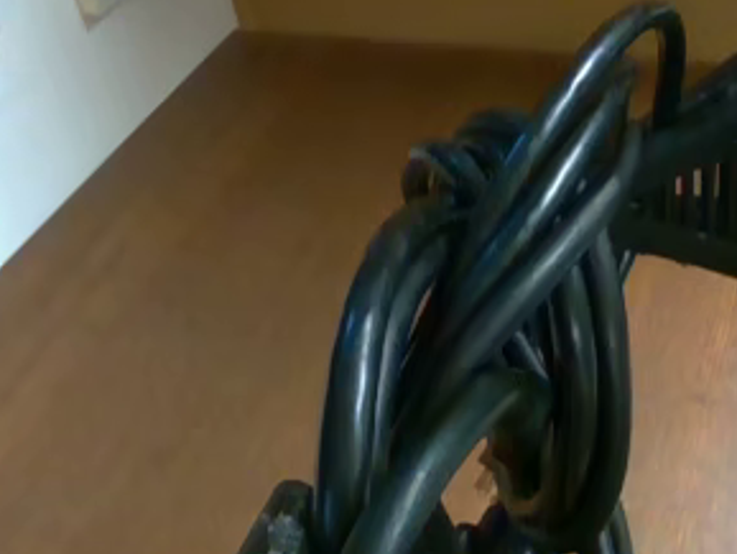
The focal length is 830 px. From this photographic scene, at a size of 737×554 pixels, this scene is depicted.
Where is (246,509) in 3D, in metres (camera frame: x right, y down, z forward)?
(-0.079, 0.150, 0.544)

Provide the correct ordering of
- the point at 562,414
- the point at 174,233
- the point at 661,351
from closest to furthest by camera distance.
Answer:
the point at 562,414, the point at 661,351, the point at 174,233

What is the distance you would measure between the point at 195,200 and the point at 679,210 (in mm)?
646

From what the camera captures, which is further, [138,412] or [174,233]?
[174,233]

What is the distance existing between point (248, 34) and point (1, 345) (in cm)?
51.6

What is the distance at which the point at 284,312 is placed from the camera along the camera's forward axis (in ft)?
2.189

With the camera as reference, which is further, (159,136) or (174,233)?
(159,136)

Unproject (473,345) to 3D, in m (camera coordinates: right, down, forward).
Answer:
(0.012, 0.008, 0.095)

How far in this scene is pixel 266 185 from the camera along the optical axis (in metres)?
0.793

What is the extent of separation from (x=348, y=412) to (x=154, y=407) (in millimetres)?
559

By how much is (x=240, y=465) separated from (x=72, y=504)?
4.59 inches

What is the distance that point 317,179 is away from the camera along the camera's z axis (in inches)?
31.01

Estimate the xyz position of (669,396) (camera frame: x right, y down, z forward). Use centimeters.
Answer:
(20.1, 7.9, 55.5)

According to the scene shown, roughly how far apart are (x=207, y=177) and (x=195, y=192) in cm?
2.4

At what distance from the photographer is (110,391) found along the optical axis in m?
0.634

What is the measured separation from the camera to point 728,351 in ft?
1.888

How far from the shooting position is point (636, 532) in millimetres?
493

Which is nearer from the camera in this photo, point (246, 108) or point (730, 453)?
point (730, 453)

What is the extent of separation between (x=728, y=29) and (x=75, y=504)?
710 millimetres

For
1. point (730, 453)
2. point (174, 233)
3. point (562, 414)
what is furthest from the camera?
point (174, 233)

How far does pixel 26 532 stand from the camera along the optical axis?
557 mm

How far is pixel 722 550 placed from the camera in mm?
478

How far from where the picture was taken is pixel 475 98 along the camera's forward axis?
2.772 feet
